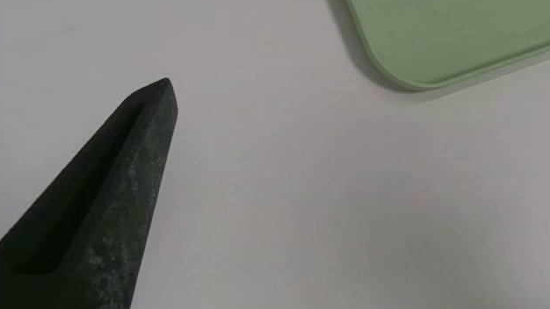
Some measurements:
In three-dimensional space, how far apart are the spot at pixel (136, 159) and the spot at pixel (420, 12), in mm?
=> about 262 mm
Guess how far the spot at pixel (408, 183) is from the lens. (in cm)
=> about 30.6 cm
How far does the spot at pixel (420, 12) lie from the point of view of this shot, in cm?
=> about 32.5 cm
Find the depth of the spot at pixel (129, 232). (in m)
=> about 0.100 m
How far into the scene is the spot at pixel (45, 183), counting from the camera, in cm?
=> about 28.8 cm
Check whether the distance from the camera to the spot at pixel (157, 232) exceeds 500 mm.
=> nope
